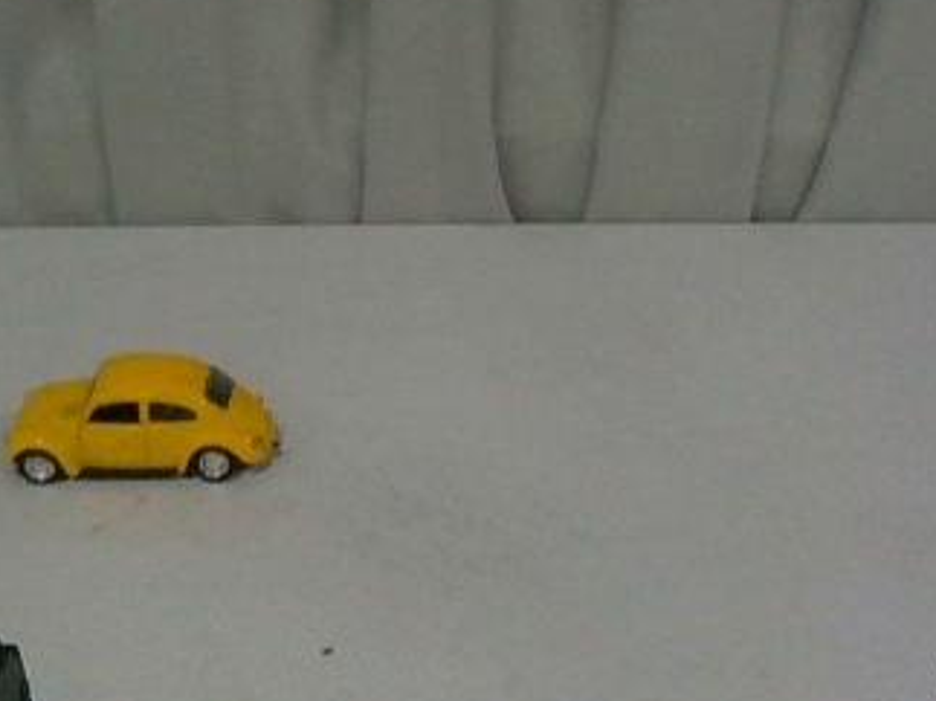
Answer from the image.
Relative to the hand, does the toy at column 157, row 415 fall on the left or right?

left

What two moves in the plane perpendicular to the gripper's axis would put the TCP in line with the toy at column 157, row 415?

left by 8.8 cm; down by 18.0 cm

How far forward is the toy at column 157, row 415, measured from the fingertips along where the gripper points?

33.2 cm

